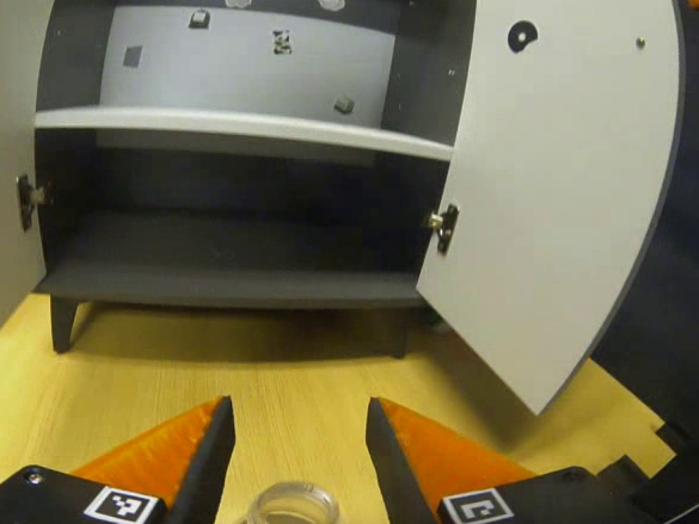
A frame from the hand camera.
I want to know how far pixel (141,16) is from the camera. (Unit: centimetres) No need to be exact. Roughly 42 centimetres.
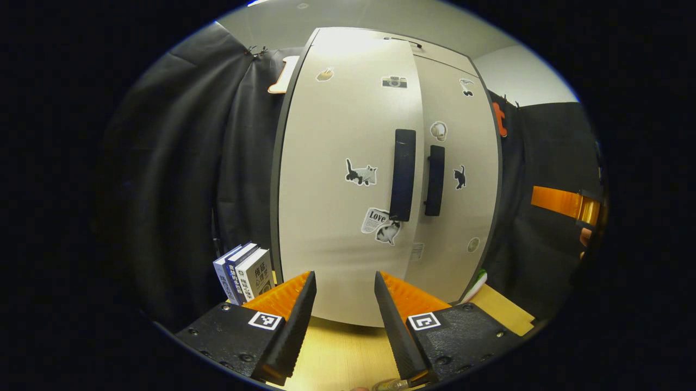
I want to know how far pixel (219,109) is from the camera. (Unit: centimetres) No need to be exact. Roughly 45 centimetres.
